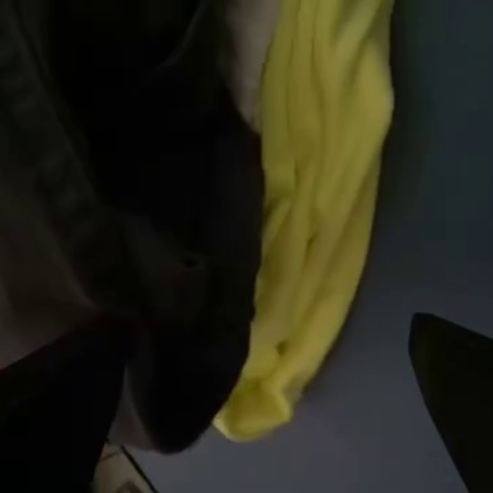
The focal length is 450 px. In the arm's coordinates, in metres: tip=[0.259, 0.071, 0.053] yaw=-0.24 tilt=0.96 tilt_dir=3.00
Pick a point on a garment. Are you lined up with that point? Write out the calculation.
Garment: pixel (327, 95)
Spot straight below the gripper: (441, 252)
Error right in the picture ≈ -0.032 m
Error up in the picture ≈ 0.048 m
Picture right, in the arm's axes = (cos(yaw), sin(yaw)) = (cos(-0.24), sin(-0.24)) = (0.971, -0.238)
Picture up, in the arm's axes = (-sin(yaw), cos(yaw)) = (0.238, 0.971)
Move = error right × picture right + error up × picture up = -0.032 × (0.971, -0.238) + 0.048 × (0.238, 0.971) = (-0.020, 0.054) m
New position = tip + move = (0.259, 0.071) + (-0.020, 0.054) = (0.239, 0.125) m
Length of the move = √((-0.020)² + 0.054²) = 0.058 m
Lined up (within 0.02 m)? 0.058 ≥ 0.02, so no
